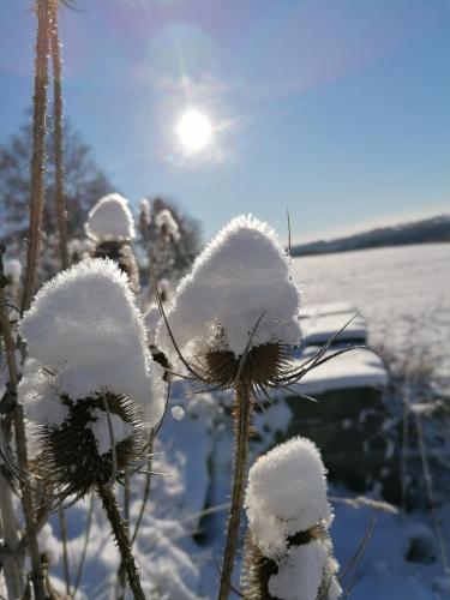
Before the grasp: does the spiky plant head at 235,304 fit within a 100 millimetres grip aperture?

yes

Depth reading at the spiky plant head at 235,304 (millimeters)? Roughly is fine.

293 millimetres

